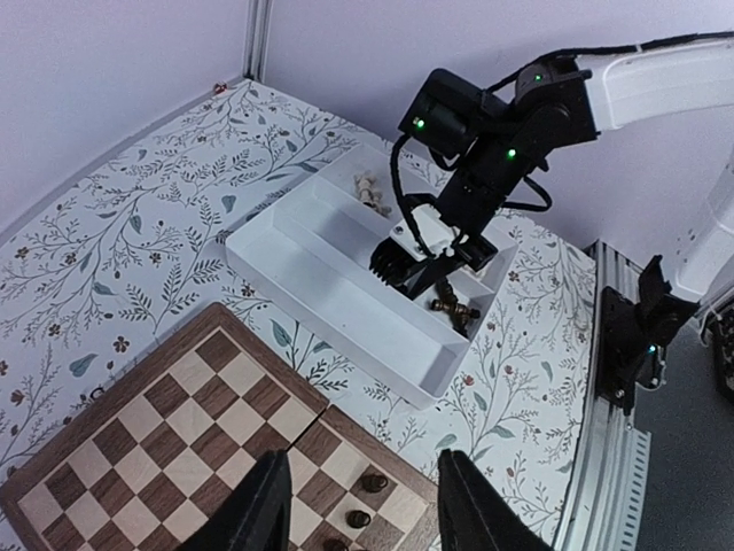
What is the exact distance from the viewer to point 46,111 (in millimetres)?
345

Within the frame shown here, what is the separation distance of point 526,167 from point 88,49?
528mm

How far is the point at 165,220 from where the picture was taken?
420 mm

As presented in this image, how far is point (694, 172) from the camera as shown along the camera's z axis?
462 millimetres

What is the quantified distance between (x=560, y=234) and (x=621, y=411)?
346 mm

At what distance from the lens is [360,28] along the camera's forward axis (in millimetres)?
562

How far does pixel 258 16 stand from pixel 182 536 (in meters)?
0.761

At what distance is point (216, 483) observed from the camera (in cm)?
25.7

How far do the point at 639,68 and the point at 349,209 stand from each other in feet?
1.158

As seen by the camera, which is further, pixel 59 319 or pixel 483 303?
pixel 483 303

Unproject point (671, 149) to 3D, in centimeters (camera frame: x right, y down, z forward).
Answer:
(48.3, -18.8, 46.2)

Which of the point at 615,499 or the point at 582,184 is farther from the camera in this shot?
the point at 582,184

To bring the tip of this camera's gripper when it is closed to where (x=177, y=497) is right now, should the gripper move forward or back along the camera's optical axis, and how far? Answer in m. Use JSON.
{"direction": "forward", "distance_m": 0.148}

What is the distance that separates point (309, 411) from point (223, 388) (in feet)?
0.247

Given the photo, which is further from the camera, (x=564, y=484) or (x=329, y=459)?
(x=564, y=484)

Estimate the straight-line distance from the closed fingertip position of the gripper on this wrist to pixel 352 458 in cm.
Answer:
22.8

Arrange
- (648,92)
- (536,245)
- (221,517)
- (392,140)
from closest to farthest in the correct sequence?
(221,517)
(648,92)
(536,245)
(392,140)

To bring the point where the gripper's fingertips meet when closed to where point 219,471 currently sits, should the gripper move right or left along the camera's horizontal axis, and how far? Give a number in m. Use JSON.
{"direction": "left", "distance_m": 0.112}

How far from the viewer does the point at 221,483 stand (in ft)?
0.846

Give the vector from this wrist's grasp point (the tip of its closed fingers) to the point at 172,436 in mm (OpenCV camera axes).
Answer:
(-153, 82, 175)

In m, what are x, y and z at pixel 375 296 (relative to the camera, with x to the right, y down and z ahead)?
(0.013, 0.029, 0.423)

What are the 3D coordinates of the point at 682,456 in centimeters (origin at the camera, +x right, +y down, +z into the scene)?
(45.8, 26.7, 38.6)

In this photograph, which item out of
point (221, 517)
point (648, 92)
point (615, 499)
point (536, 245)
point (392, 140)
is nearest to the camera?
point (221, 517)

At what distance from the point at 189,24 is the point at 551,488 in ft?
2.574

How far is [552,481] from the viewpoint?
34.1 cm

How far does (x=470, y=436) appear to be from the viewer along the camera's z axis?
35.6cm

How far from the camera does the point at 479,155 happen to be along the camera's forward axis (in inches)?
13.07
